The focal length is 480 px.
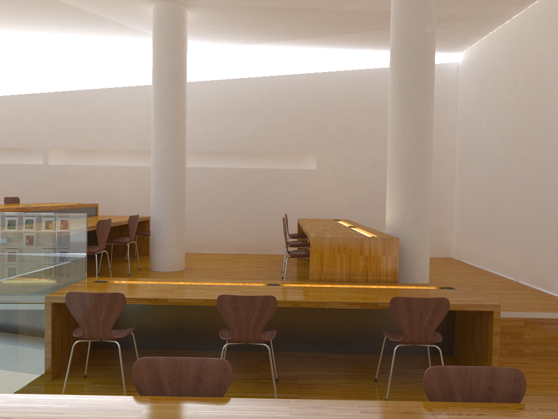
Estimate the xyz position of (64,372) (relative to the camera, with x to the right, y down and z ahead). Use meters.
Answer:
(-1.59, 1.20, 3.57)

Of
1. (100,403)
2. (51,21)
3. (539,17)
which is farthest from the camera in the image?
(51,21)

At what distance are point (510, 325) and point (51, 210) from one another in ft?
16.7

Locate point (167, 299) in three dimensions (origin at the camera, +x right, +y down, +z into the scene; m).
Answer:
(-0.78, 0.63, 3.38)

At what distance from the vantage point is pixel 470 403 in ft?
5.67

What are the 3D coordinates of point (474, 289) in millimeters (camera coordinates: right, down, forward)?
(2076, 846, 5121)

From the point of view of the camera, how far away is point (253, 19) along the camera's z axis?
20.6ft

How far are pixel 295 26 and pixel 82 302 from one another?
4.79 metres

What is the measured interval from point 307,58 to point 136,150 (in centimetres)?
317

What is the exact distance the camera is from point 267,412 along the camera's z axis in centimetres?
163

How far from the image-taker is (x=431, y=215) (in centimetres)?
778

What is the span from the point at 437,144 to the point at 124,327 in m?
5.68

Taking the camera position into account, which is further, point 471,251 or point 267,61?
point 267,61

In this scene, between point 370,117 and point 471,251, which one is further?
point 370,117

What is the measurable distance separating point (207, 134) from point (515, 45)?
451cm

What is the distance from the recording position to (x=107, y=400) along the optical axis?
1705 millimetres

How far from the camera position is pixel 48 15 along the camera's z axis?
6.53m

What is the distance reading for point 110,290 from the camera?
360cm

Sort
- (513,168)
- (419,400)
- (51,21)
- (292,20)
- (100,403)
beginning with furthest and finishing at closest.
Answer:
(51,21)
(292,20)
(513,168)
(419,400)
(100,403)

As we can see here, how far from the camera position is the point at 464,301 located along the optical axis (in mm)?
3422

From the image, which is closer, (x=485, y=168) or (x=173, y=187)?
(x=173, y=187)

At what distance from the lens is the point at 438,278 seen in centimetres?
577

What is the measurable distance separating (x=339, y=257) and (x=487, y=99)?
388cm
